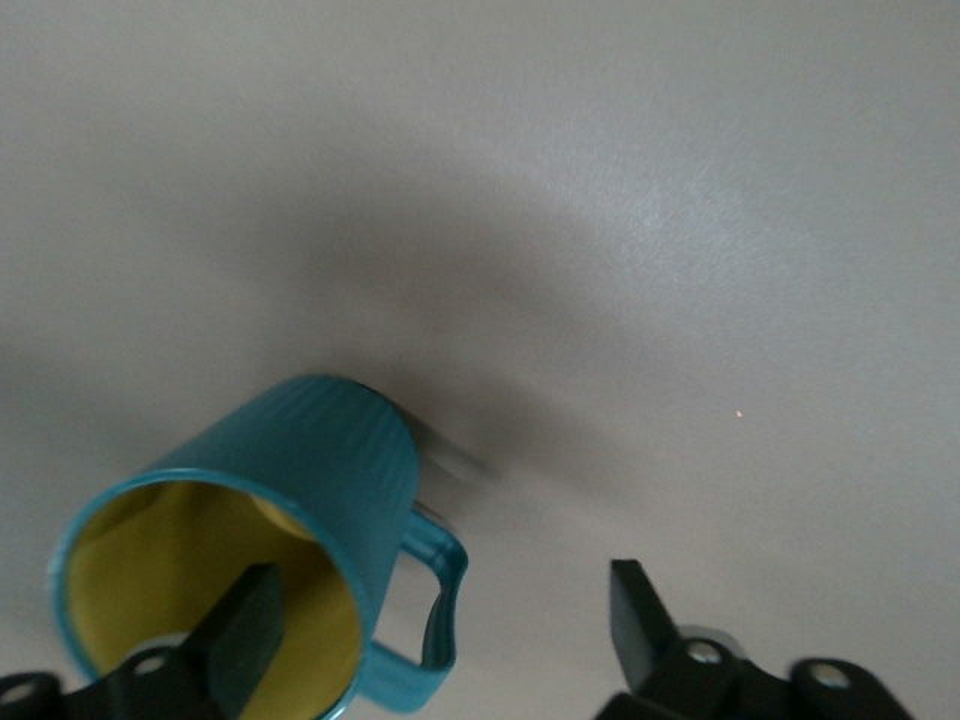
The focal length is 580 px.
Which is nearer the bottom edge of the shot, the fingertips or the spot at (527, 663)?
the spot at (527, 663)
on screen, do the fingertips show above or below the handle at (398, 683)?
above
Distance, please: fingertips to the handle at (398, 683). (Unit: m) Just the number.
0.05
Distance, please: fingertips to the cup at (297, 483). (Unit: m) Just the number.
0.05
